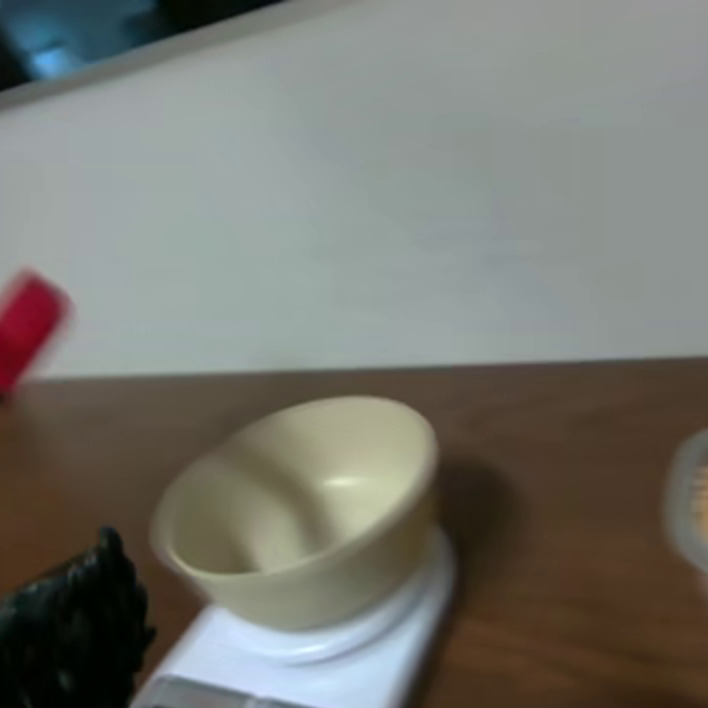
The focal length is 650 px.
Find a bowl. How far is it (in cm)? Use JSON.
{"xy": [295, 519], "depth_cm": 44.5}
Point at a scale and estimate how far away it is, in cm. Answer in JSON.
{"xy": [245, 671], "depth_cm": 36.6}
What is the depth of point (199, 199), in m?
0.697
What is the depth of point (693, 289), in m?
0.570
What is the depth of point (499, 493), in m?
0.483
